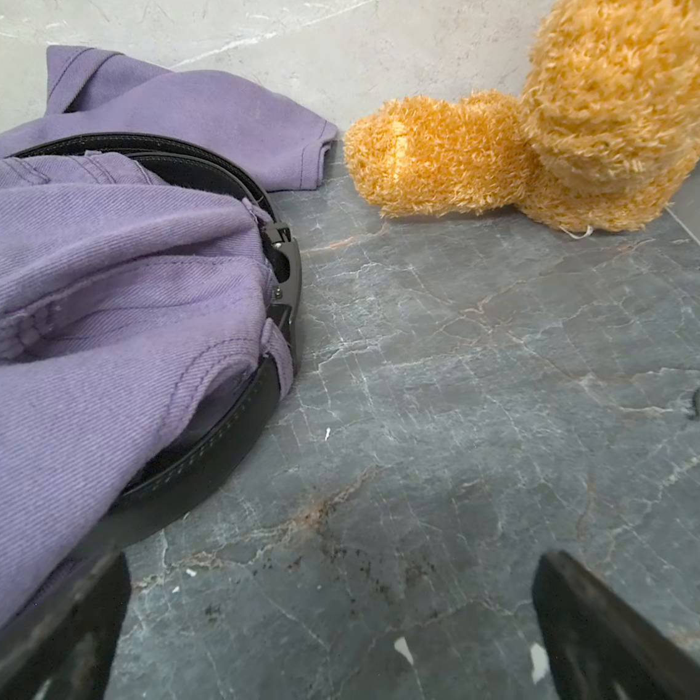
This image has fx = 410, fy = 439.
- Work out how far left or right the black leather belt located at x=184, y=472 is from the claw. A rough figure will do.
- Left 59 millimeters
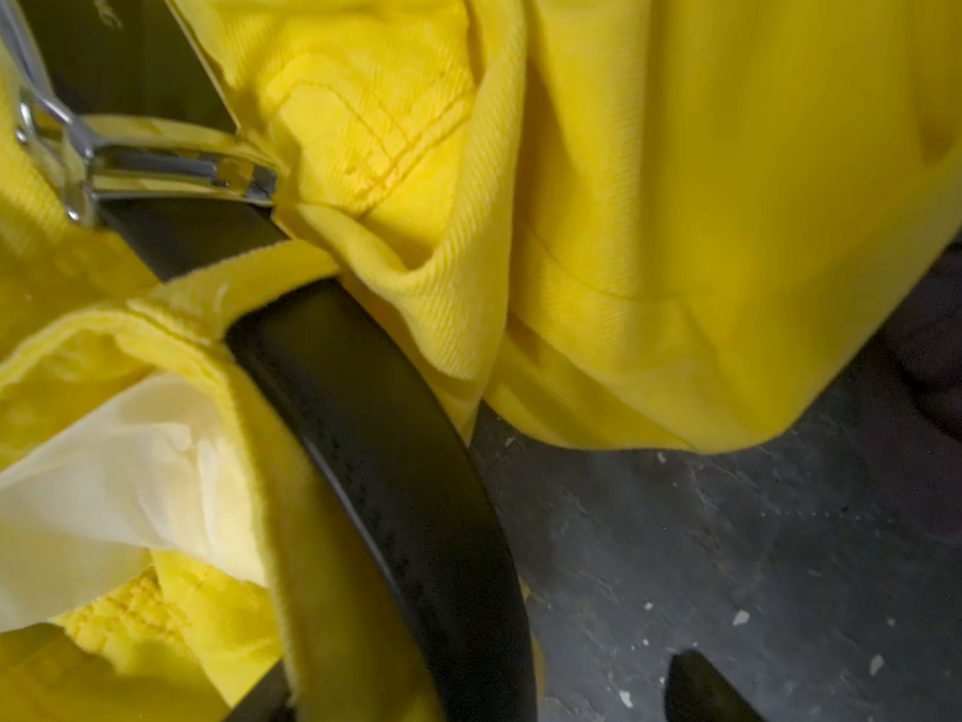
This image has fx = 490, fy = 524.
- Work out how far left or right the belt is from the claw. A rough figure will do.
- Left 72 millimeters
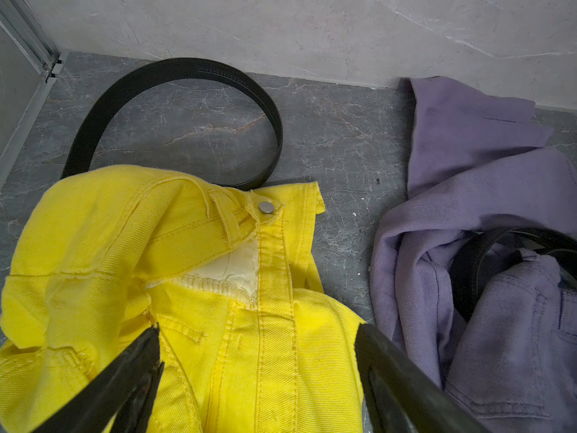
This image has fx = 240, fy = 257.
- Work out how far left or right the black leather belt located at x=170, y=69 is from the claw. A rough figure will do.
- Left 141 millimeters
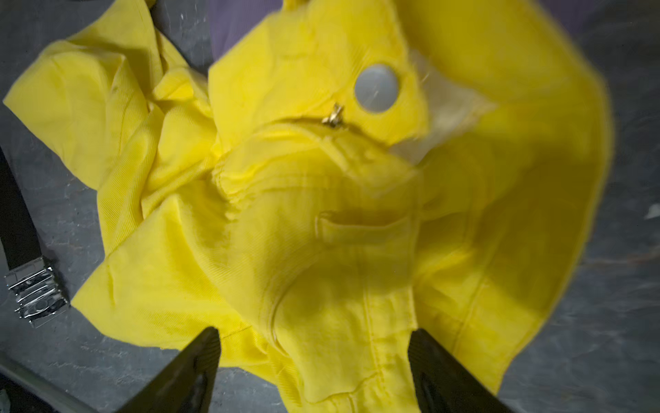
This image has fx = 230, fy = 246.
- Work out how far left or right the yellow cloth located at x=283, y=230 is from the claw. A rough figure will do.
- Left 22 millimeters
